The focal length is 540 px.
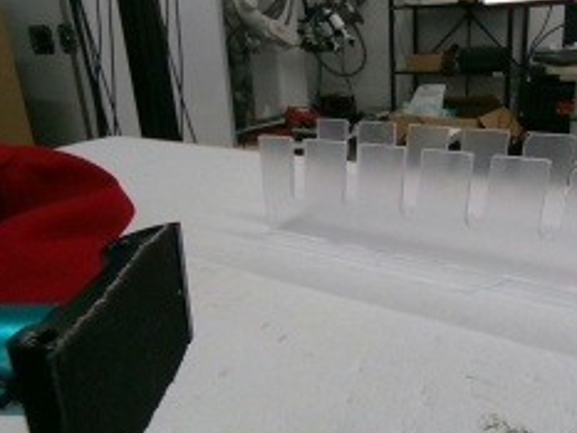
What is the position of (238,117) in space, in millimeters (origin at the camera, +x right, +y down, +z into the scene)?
(-273, -566, 3150)

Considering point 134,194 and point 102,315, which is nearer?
point 102,315

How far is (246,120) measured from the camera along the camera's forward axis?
3209 mm

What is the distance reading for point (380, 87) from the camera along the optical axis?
3.550 m

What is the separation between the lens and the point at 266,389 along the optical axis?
0.213 m

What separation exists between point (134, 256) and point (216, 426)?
0.130 m

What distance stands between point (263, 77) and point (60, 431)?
329.6 cm

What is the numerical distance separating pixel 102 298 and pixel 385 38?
142.29 inches

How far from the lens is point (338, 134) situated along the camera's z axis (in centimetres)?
37.2

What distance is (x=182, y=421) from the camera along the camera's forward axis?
0.201 meters

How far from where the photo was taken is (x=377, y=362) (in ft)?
0.726

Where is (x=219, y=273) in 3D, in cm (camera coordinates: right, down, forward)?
(-3.9, 3.3, 31.8)

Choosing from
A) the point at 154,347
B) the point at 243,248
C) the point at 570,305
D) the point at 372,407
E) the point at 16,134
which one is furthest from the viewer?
the point at 16,134

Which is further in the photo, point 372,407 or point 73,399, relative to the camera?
point 372,407

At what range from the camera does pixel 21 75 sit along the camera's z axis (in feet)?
7.599

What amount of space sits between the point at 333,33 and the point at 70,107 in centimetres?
163.1

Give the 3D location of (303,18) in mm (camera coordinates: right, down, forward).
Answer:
(97, -1182, 3246)

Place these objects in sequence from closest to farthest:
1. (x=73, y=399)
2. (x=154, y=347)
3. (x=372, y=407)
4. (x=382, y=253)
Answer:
(x=73, y=399), (x=154, y=347), (x=372, y=407), (x=382, y=253)

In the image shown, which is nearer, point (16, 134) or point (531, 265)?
point (531, 265)

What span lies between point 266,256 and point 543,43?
3.088 m

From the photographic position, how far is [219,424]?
198 mm

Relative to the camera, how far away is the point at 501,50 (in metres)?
2.832

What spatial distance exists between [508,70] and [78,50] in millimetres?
2089
